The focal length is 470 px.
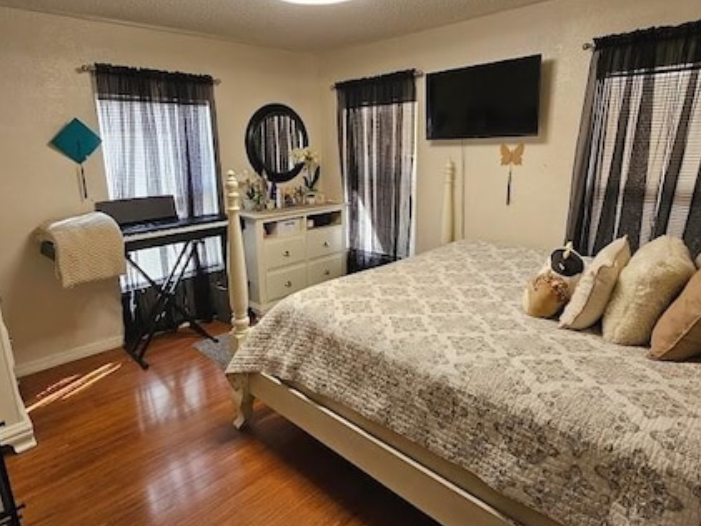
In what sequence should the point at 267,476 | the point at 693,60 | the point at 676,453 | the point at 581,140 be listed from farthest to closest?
1. the point at 581,140
2. the point at 693,60
3. the point at 267,476
4. the point at 676,453

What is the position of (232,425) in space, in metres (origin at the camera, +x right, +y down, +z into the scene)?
(-0.64, 0.88, 2.48)

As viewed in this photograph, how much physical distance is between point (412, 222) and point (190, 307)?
6.67ft

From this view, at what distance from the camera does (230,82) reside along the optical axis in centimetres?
389

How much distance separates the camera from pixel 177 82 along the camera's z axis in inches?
138

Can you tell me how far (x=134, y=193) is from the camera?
343 centimetres

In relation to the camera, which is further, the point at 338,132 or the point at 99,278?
the point at 338,132

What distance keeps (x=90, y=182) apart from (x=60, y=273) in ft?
2.54

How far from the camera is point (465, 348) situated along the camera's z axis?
1725mm

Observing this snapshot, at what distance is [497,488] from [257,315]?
294 cm

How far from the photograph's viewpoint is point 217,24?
3.28m

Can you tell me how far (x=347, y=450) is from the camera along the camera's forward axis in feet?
6.29

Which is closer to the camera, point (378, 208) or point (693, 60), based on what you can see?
point (693, 60)

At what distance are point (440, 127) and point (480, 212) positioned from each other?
28.6 inches

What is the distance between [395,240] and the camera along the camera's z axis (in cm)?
419

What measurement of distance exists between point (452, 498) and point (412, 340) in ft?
1.81

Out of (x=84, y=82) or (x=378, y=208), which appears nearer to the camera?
(x=84, y=82)

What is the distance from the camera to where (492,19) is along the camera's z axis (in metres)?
3.34

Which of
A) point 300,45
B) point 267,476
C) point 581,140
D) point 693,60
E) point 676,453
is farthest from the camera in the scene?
point 300,45

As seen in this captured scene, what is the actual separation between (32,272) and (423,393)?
9.11 ft

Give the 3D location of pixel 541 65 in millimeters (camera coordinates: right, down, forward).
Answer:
(1262, -1304, 3161)

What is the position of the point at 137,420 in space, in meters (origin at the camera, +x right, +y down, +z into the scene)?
(-1.18, 0.87, 2.53)

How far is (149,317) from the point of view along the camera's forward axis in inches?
142
